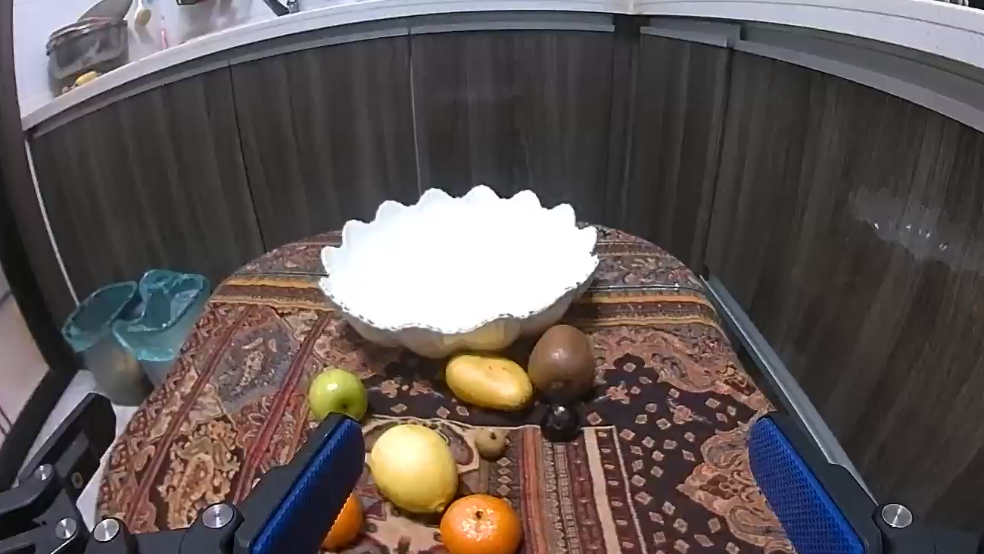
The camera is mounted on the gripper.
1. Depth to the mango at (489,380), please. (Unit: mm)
354 mm
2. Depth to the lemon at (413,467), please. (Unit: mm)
262 mm
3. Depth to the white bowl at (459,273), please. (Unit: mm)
534 mm
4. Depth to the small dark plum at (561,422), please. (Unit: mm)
332 mm
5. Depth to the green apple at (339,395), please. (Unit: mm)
321 mm
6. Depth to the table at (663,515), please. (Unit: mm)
279 mm
